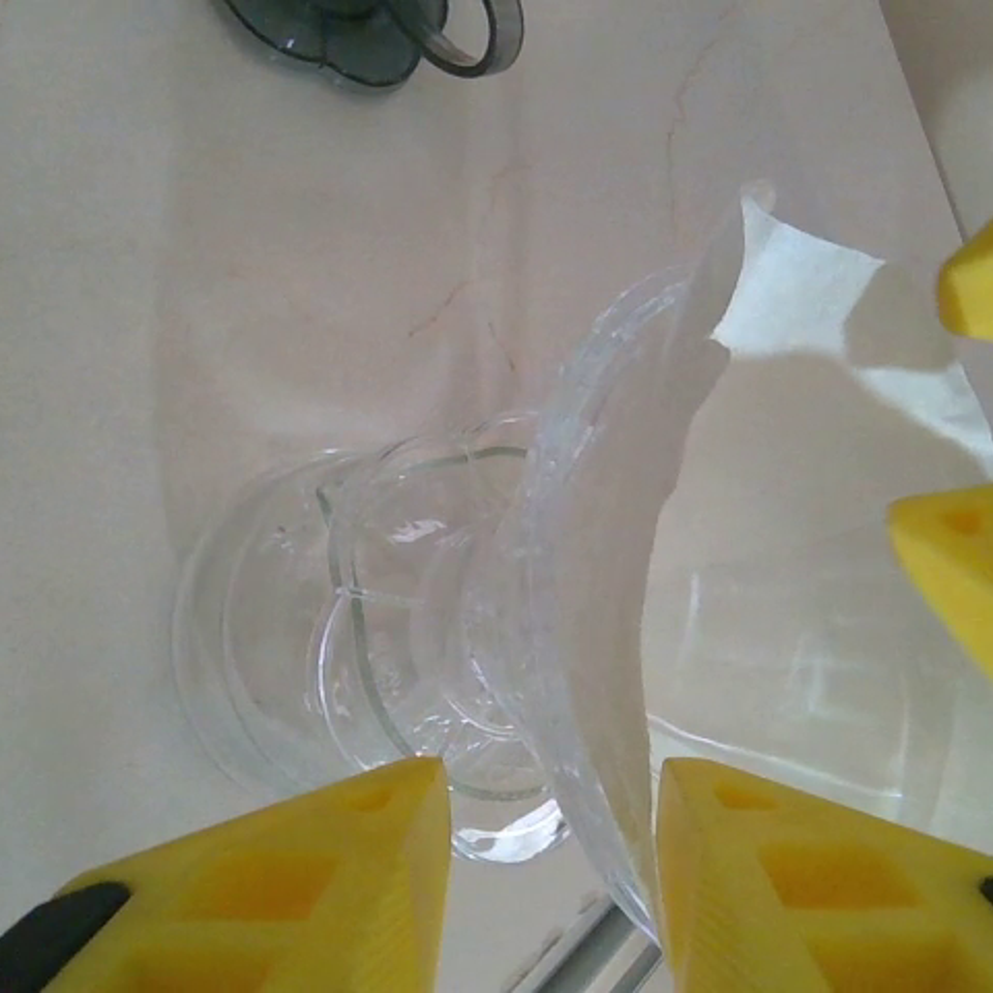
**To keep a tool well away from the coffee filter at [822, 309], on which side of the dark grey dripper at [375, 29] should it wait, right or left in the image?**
left

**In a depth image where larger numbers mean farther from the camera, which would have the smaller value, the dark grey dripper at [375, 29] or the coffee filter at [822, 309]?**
the coffee filter

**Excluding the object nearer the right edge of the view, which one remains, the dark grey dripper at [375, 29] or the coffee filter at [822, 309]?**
the dark grey dripper

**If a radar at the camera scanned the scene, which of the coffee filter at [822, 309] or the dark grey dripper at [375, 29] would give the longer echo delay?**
the dark grey dripper

